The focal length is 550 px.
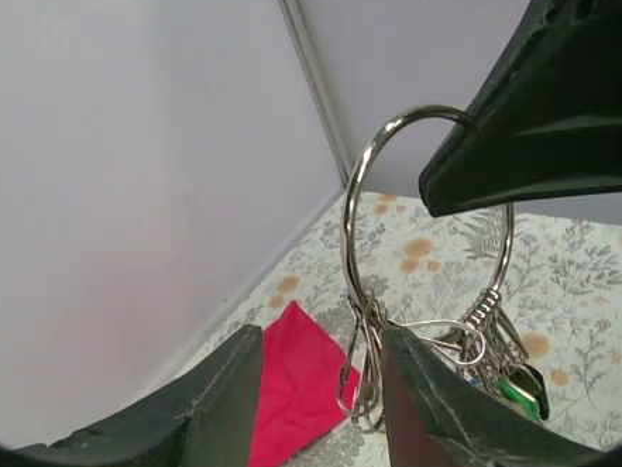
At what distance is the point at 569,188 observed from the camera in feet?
0.622

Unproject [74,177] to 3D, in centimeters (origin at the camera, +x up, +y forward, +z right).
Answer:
(7.1, 70.8, -29.9)

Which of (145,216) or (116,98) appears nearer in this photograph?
(116,98)

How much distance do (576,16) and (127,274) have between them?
2.350ft

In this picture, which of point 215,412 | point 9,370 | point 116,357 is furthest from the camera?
point 116,357

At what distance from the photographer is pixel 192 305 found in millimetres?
880

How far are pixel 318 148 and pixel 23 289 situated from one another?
0.567 m

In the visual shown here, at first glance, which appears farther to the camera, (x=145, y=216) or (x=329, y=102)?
(x=329, y=102)

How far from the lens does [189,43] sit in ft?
2.647

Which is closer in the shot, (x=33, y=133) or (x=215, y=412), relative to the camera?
(x=215, y=412)

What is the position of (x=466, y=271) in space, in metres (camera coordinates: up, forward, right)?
(-0.056, 0.792, 0.227)

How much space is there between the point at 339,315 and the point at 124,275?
1.025 ft

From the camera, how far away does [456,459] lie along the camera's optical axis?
0.062 meters

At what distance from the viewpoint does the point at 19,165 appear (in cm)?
65.8

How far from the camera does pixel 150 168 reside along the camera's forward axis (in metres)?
0.788

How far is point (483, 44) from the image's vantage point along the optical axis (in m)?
0.778

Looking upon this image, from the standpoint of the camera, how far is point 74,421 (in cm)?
75.4

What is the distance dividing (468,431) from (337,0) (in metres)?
0.894

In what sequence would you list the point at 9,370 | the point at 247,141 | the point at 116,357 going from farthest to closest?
the point at 247,141 → the point at 116,357 → the point at 9,370

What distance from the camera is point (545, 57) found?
6.76 inches

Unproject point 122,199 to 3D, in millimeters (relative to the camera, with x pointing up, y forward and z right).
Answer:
(45, 763, -258)

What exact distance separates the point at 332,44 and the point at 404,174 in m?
0.262

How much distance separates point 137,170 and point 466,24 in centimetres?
50.1
